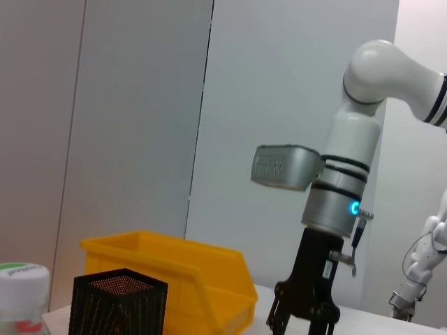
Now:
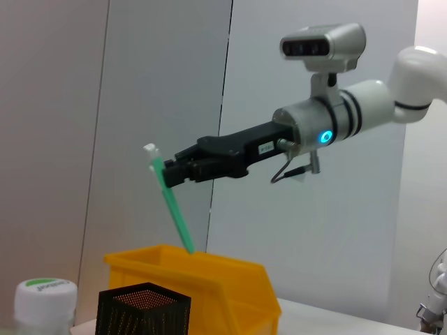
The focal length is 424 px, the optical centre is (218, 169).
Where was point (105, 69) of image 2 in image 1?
[83, 50]
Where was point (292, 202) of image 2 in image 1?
[272, 190]
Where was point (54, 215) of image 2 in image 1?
[28, 199]
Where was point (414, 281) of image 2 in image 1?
[387, 269]
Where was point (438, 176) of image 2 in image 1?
[414, 168]
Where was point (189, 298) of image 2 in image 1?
[166, 284]
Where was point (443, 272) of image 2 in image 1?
[415, 261]
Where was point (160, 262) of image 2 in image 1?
[138, 248]
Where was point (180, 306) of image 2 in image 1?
[157, 292]
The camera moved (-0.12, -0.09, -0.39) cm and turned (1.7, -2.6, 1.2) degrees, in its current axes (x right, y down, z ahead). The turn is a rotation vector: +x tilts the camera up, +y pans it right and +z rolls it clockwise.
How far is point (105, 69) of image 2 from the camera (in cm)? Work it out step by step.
Match in image 1: (83, 50)
Lens distortion: small
Corrected for the turn = (83, 50) rotated by (-1.7, 2.6, -1.2) degrees = (103, 68)
Disparity in x = 103 - 105 = -2 px, too small to triangulate
Depth by eye ≈ 64.6 cm
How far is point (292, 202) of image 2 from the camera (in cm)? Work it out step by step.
Match in image 1: (272, 190)
Lens distortion: small
Corrected for the turn = (272, 190) rotated by (-1.7, 2.6, -1.2) degrees = (292, 201)
Disparity in y = 201 - 202 = -1 px, too small to triangulate
Depth by eye ≈ 92.3 cm
